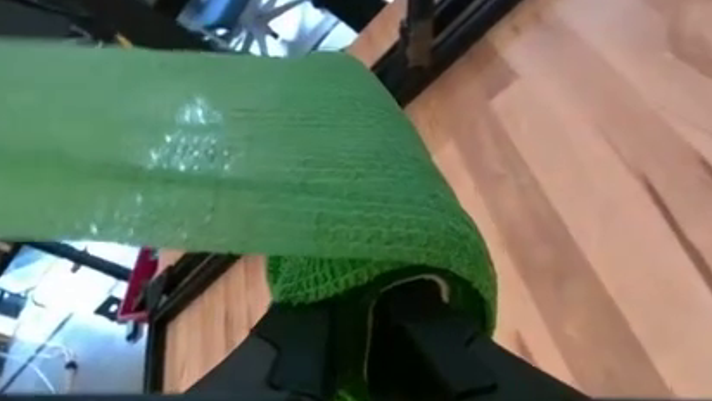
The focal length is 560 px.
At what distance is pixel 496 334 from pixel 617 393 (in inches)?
3.36

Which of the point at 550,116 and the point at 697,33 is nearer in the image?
the point at 697,33

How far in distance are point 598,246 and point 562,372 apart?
0.083 m

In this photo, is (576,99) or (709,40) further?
(576,99)

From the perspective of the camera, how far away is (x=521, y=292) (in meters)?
0.398

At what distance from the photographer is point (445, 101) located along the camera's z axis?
1.765 ft

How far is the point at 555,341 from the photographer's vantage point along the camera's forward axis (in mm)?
366

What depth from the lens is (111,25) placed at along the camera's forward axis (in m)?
0.513

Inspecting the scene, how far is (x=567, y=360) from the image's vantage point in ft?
1.168

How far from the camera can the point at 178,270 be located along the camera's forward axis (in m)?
0.756

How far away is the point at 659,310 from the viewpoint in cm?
33.3

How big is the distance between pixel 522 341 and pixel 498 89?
22.0 cm

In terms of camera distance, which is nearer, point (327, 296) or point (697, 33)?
point (327, 296)

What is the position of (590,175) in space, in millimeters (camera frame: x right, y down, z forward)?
(157, -17, 399)

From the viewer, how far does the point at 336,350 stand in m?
0.071

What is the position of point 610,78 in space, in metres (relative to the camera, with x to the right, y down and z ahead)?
(0.179, -0.087, 0.419)

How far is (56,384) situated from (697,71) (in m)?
3.708

